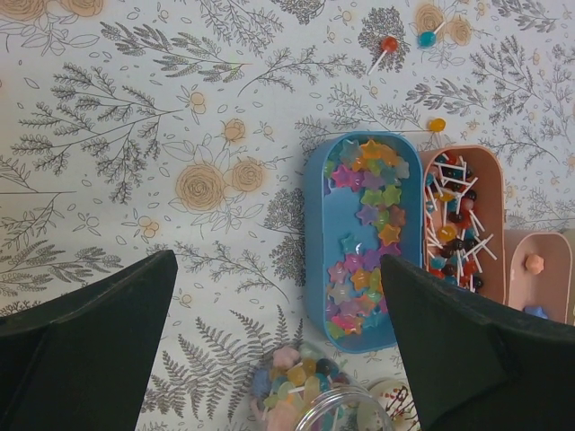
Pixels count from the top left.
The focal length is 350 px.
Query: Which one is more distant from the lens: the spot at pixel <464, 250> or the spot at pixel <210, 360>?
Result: the spot at pixel <464, 250>
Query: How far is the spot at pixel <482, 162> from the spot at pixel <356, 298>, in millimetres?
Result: about 188 mm
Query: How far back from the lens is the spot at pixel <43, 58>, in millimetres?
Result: about 247 mm
